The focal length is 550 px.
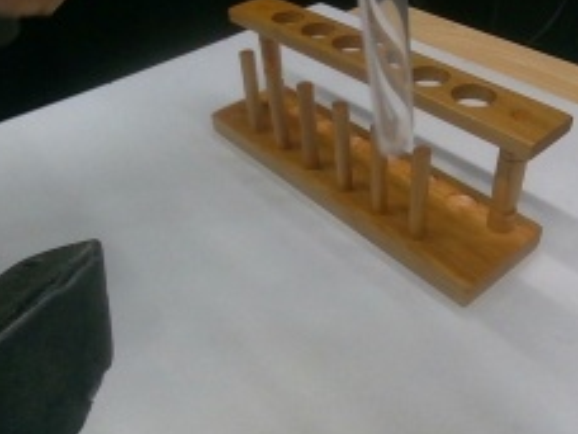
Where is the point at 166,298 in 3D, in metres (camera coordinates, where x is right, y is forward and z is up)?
(-0.067, 0.307, -0.045)

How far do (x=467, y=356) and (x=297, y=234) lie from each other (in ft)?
0.408

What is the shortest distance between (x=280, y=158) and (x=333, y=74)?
151 millimetres

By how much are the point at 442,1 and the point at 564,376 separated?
1525 mm

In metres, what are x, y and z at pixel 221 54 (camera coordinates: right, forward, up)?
(-0.064, 0.538, 0.156)

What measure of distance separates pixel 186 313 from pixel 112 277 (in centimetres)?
5.6

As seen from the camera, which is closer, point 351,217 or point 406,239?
point 406,239

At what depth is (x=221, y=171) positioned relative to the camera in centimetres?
39.3

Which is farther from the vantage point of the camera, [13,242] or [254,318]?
[13,242]

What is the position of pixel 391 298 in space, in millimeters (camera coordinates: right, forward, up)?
(55, 291, -43)

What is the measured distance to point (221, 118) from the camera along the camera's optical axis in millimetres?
418

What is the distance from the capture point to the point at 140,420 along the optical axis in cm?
25.2

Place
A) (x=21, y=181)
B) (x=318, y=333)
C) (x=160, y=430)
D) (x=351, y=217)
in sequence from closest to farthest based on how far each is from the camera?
(x=160, y=430) → (x=318, y=333) → (x=351, y=217) → (x=21, y=181)

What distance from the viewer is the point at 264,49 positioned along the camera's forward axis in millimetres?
399

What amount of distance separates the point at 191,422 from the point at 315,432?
0.056 meters

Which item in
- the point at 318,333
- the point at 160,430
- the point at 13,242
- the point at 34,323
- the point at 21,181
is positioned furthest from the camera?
the point at 21,181

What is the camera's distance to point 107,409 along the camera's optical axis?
257mm

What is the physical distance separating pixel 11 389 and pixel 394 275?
25.5cm

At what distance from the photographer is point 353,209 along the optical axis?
32.6 centimetres

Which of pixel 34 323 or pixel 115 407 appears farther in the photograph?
pixel 115 407

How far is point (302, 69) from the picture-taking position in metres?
0.498

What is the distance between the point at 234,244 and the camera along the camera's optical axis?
0.334 m

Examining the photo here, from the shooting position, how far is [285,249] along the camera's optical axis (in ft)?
1.072
